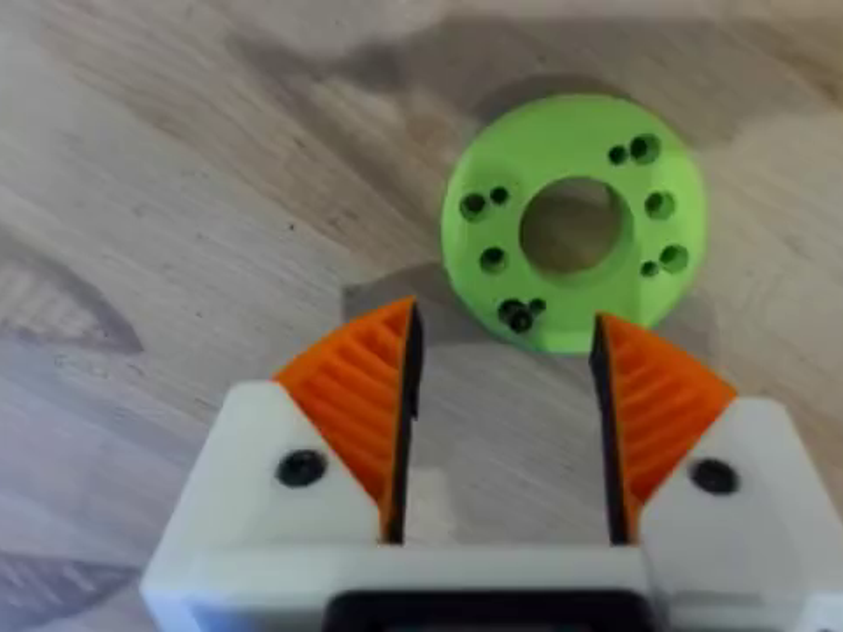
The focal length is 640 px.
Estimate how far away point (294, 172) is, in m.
0.224
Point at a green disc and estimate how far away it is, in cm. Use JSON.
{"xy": [589, 137], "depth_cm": 20.7}
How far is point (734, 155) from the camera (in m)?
0.230
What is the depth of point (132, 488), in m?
0.252
